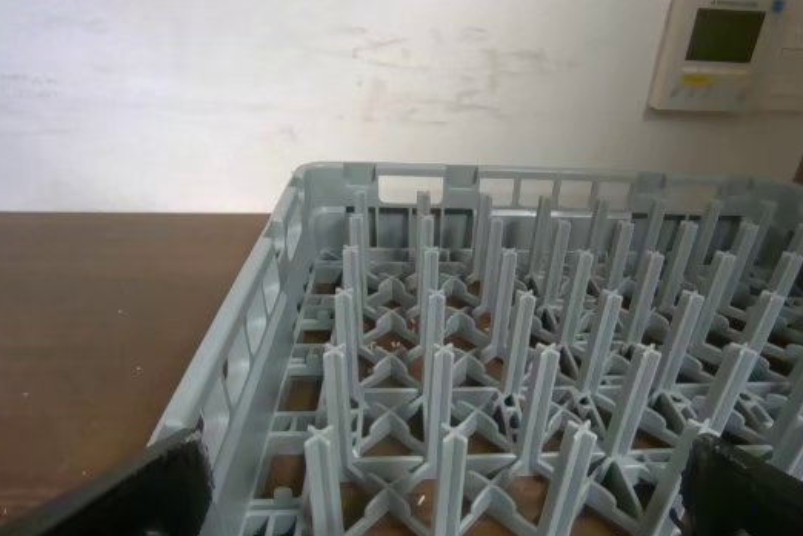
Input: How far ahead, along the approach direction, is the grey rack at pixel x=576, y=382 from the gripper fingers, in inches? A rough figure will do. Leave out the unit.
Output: 8
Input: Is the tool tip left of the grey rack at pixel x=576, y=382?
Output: yes
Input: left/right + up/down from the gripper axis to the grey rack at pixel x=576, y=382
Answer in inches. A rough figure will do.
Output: right 3, down 6
